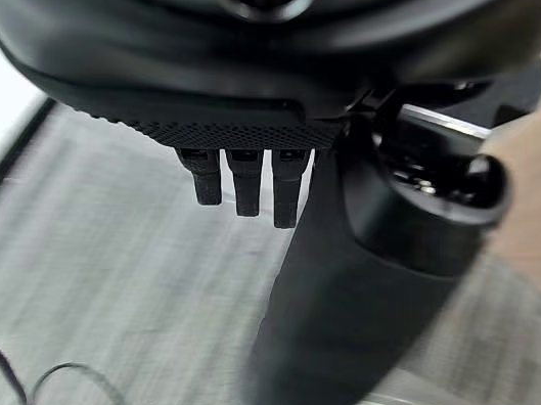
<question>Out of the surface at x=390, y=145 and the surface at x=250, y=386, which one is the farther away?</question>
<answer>surface at x=250, y=386</answer>
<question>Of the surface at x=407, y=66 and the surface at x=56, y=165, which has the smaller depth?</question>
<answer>surface at x=407, y=66</answer>
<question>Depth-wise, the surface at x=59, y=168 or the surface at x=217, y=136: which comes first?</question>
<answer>surface at x=217, y=136</answer>
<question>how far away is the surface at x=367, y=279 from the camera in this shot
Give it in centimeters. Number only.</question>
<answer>7.4</answer>
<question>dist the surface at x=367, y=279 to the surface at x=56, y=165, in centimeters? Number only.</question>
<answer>72.1</answer>
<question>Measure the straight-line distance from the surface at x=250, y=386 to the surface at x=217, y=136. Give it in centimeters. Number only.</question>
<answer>13.5</answer>
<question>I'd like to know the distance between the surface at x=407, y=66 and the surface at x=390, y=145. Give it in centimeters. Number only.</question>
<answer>1.7</answer>
